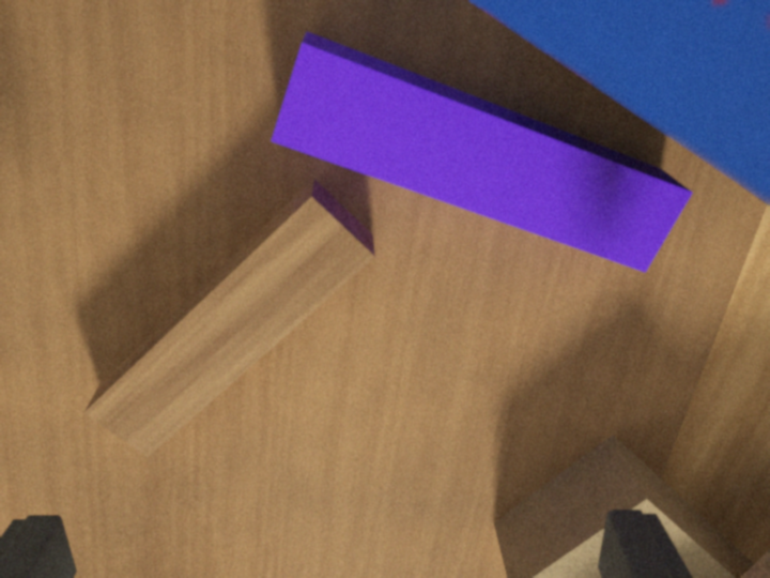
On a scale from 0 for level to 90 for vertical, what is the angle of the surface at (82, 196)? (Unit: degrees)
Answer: Approximately 0 degrees.
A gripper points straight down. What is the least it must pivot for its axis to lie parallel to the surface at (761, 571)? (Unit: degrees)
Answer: Approximately 0 degrees.
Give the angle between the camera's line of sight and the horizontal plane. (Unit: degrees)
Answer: Approximately 63 degrees.
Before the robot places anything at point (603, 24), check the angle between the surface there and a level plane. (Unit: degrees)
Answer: Approximately 71 degrees.
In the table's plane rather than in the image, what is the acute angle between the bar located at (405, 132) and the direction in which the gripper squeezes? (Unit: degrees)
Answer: Approximately 21 degrees.
